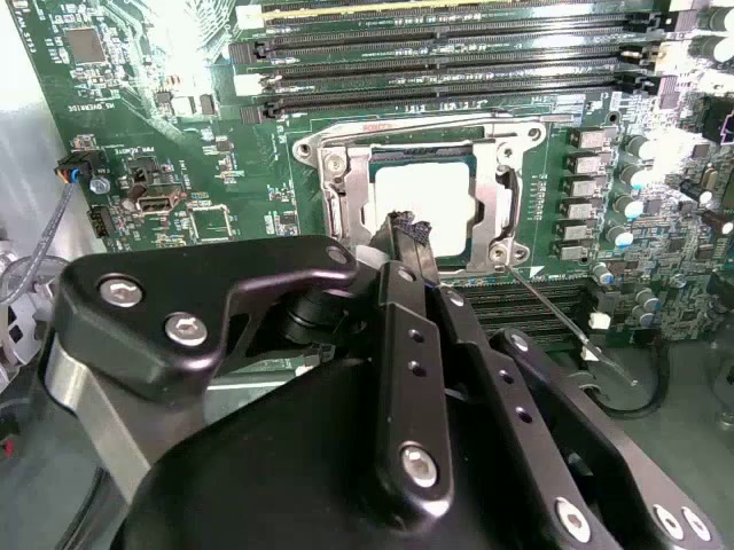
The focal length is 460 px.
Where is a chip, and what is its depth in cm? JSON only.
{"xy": [85, 45], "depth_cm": 16.3}
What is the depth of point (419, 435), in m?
0.07
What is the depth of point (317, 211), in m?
0.20
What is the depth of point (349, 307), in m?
0.11
